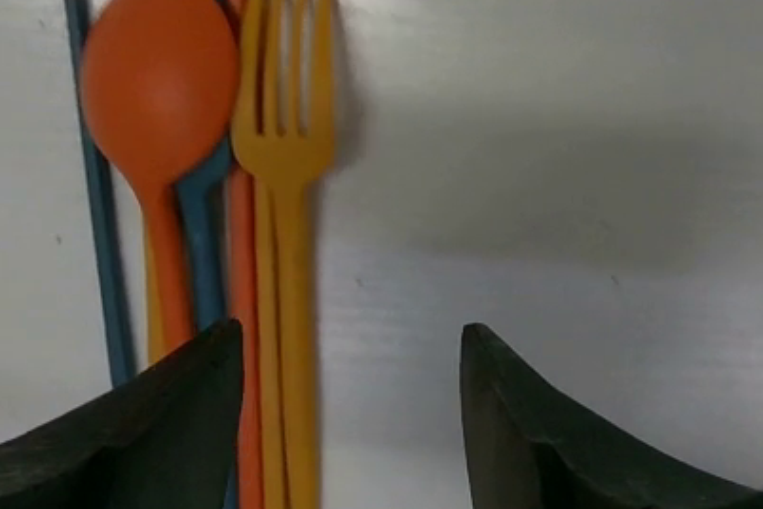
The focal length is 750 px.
(1) Which side of centre, left or right, is the only one the orange stick @ [240, 190] is present in?
Solution: Left
(2) With x counting up from the image's left edge, would assigning the fork @ [287, 145]'s x to the orange spoon @ [160, 59] by mistake give an x that is too small or too large?
Solution: Too large
(3) With zero at the image's left edge, would a horizontal ruler reading at the orange spoon @ [160, 59] exceed one at the fork @ [287, 145]?
Solution: No
(4) Viewed upside down, would the orange spoon @ [160, 59] look lower in the photo than the fork @ [287, 145]?
Solution: Yes
(5) If this photo were printed mirror-reversed across a two-page spread, which page would the orange stick @ [240, 190] be on, right or left?
Solution: Right
